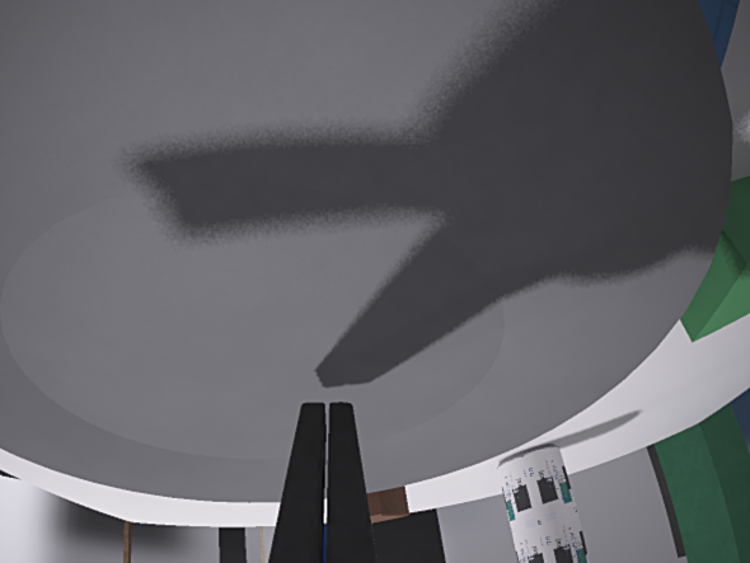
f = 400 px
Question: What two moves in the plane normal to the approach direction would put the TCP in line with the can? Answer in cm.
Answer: 14.6 cm right and 16.9 cm down to line up with the can.

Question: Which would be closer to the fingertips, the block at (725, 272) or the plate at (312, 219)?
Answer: It's the plate that's closer.

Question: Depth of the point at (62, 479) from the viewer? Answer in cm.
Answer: I'd say 23.8 cm.

